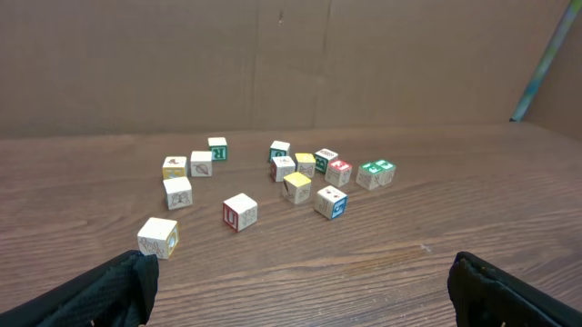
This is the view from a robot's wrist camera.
Would the claim 'the pale picture cube seen at (158,239) sits to the left of the yellow-rimmed cube seen at (296,182) from the camera's view' be accurate?
[a] no
[b] yes
=> b
Discarding the one that sits higher in the picture, which of the yellow-rimmed cube seen at (296,182) or the pale picture cube seen at (158,239) is kept?
[a] the pale picture cube
[b] the yellow-rimmed cube
=> a
Numbering the items starting from the image's left edge, which gets number 1, the yellow-rimmed cube seen at (296,182) or the pale picture cube seen at (158,239)?
[a] the pale picture cube
[b] the yellow-rimmed cube
=> a
After applying np.flipud to the image, which would appear higher, the pale picture cube seen at (158,239) or the yellow-rimmed cube seen at (296,182)?
[a] the yellow-rimmed cube
[b] the pale picture cube
=> b
